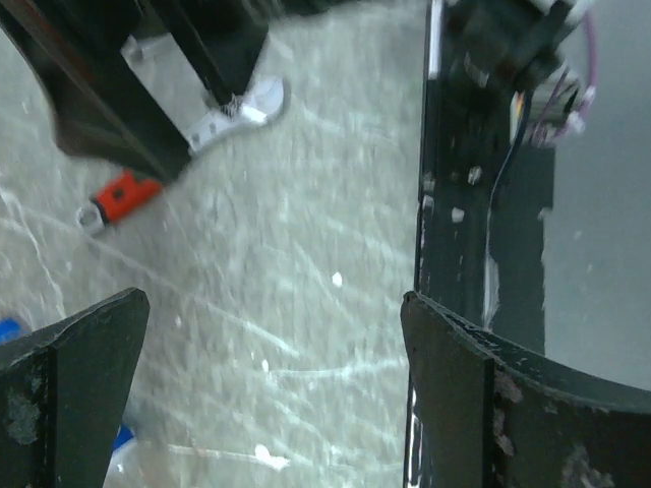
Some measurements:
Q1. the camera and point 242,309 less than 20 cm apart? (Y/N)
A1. N

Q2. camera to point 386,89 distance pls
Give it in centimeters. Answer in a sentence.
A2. The estimated depth of point 386,89 from the camera is 46 cm.

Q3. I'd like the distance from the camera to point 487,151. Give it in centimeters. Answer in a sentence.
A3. Point 487,151 has a depth from the camera of 44 cm.

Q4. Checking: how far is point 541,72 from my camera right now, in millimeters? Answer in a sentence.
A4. The range from the camera to point 541,72 is 339 mm.

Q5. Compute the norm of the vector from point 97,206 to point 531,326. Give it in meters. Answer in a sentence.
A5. From point 97,206 to point 531,326 it is 0.43 m.

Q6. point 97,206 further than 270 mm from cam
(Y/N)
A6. Y

